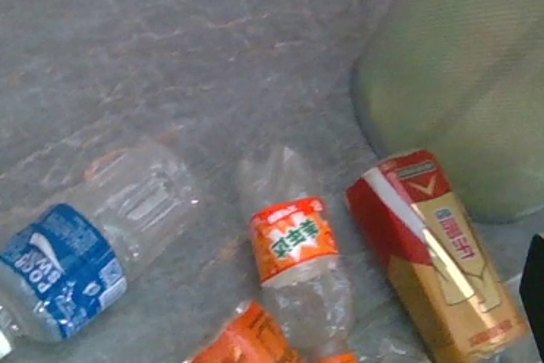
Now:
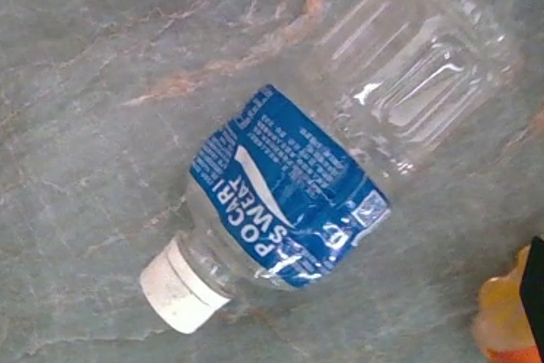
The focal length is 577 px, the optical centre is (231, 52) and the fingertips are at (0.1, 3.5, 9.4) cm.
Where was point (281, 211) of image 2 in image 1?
[58, 262]
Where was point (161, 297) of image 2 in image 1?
out of view
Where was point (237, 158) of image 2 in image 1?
[31, 241]
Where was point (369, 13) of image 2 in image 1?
[120, 163]
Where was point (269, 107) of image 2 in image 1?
[56, 209]
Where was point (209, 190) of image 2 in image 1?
[9, 262]
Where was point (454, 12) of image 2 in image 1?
[166, 164]
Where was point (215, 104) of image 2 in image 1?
[14, 235]
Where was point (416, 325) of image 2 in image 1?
out of view
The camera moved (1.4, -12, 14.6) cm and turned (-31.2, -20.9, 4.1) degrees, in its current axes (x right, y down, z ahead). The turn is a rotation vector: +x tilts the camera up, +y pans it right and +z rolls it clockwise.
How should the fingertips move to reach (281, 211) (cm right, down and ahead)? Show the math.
In image 1: (58, 262)
Lens distortion: small
With the camera's turn undone = (58, 262) rotated by (31.2, 20.9, -4.1) degrees = (284, -64)
Shift in y = -64 − 211 = -275 px
Pixels from centre = -64 − 52 = -116 px
Depth = (focal length × move down − pixels from centre × move ahead) / shift = (577 × (-12) − (-116) × 14.6) / (-275) = (-6924 − (-1693.6)) / (-275) = -5230.4 / (-275) = 19.0 cm
Right of the camera = (x − centre x) × depth / focal length = (281 − 231) × 19.0 / 577 = 1.6 cm
Down from the camera = (y − centre y) × depth / focal length = (211 − 52) × 19.0 / 577 = 5.2 cm
From the fingertips = (right, down, depth) − fingertips = (1.6, 5.2, 19.0) − (0.1, 3.5, 9.4) = (1.5, 1.7, 9.6) cm
Between the fingers? no
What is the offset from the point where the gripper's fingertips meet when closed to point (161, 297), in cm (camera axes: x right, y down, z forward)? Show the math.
In image 1: out of view, so can't triangulate
Estimated depth ≈ 20.8 cm
Right of the camera = (x − centre x) × depth / focal length = (161 − 231) × 20.8 / 577 = -2.5 cm
Down from the camera = (y − centre y) × depth / focal length = (297 − 52) × 20.8 / 577 = 8.8 cm
From the fingertips = (right, down, depth) − fingertips = (-2.5, 8.8, 20.8) − (0.1, 3.5, 9.4) = (-2.6, 5.3, 11.4) cm
Between the fingers? no
